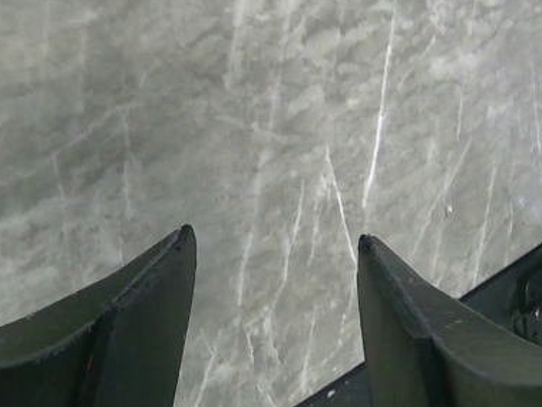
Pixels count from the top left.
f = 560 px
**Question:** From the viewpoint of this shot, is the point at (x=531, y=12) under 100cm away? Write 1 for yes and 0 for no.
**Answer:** 1

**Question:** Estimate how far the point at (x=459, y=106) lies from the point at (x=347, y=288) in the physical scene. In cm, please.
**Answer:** 14.7cm

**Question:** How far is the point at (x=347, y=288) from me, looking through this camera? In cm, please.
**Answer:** 35.1cm from the camera.

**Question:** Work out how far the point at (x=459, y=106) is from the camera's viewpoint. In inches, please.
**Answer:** Somewhere near 14.9in.

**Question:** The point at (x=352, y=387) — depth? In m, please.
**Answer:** About 0.367m from the camera.

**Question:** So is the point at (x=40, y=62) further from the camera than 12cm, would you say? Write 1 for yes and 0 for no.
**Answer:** 1

